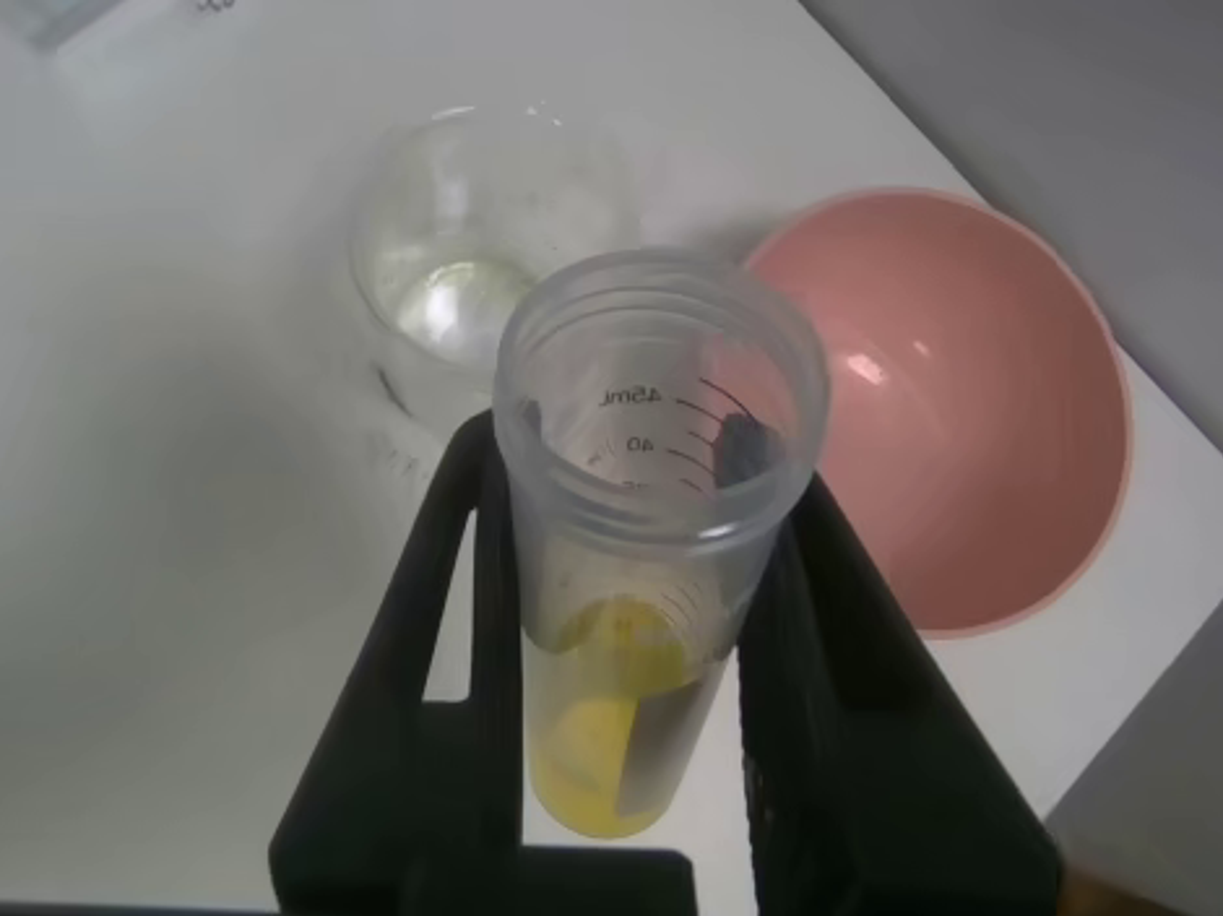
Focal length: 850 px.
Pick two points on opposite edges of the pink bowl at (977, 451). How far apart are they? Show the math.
True size ≈ 14.6 cm
Opposite edges: (892, 190), (1037, 608)
Size in the image = √((1037 - 892)² + (608 - 190)²) = 442 px
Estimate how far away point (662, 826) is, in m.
0.318
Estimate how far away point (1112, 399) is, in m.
0.286
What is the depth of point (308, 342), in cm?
32.2
